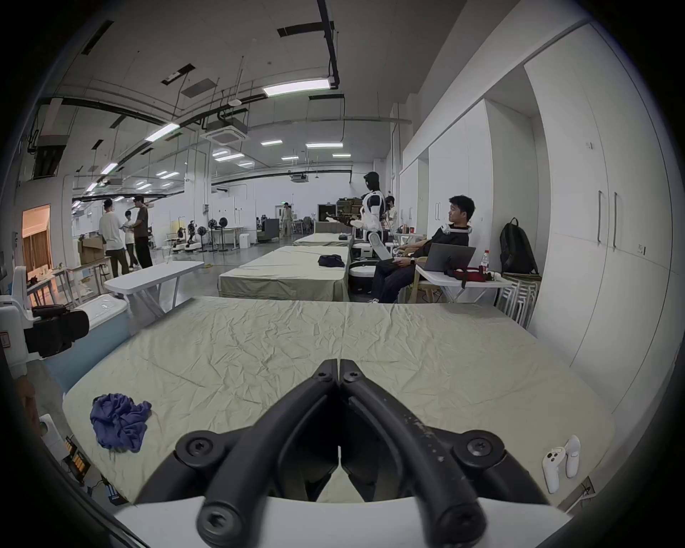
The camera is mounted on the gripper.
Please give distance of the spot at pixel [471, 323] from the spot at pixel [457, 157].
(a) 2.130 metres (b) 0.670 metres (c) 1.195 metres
a
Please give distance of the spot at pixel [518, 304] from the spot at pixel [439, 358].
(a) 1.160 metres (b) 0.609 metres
a
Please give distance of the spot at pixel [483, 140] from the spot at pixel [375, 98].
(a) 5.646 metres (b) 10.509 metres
a
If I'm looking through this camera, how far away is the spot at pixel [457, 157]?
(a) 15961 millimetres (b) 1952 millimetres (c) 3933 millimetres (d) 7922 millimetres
b
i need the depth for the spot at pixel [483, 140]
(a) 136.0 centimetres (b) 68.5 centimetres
a
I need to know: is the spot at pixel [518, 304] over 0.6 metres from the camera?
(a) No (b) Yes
b
